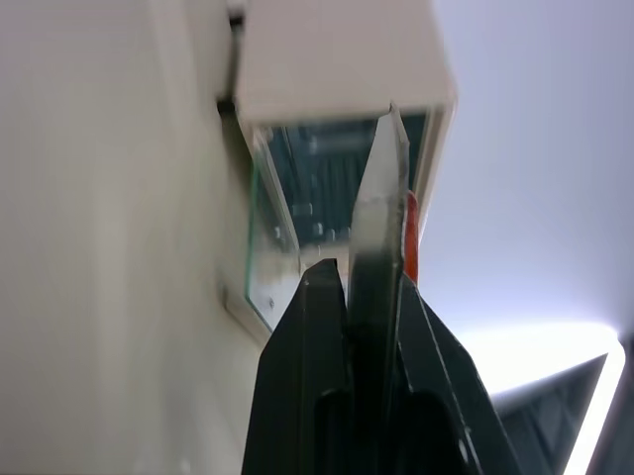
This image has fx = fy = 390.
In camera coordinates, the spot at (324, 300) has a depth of 72 millimetres.
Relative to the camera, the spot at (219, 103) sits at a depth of 295 millimetres.
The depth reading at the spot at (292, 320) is 70 millimetres.
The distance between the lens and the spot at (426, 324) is 66 millimetres.
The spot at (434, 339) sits 64 millimetres from the camera.
